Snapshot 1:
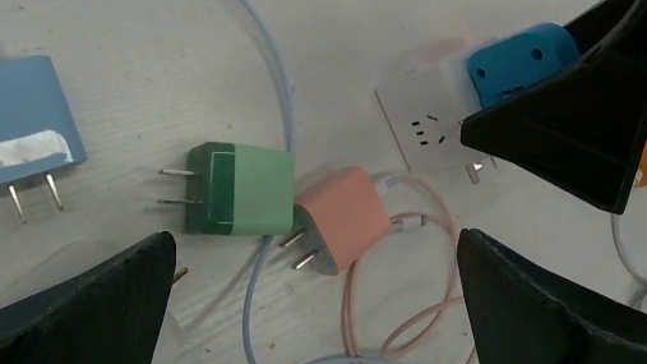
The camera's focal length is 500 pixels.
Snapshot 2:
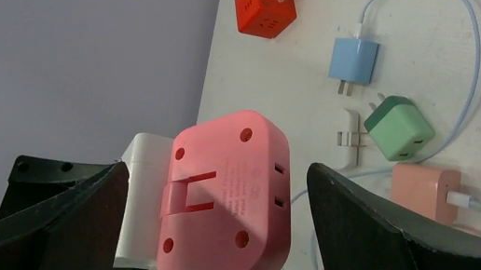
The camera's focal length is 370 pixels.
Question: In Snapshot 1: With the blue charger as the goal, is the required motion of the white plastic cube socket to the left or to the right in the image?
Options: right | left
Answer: left

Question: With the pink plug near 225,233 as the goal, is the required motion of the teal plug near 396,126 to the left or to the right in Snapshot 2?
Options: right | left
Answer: left

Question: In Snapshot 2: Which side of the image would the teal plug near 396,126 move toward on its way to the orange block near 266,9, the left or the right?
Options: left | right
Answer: left

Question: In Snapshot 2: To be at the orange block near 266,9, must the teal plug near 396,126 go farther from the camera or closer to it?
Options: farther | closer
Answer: farther

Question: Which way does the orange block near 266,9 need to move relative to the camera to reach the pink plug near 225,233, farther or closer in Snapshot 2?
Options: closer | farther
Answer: closer

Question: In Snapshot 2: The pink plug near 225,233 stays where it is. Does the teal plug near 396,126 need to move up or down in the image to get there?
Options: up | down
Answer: down

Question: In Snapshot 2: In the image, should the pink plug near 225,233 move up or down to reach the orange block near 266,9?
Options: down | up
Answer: up

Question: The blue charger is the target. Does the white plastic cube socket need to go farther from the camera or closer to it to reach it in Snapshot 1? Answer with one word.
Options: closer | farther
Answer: closer

